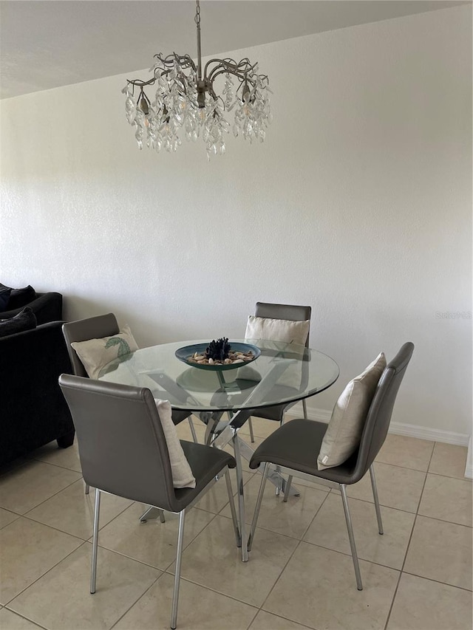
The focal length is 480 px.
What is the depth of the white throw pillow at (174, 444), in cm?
173.7
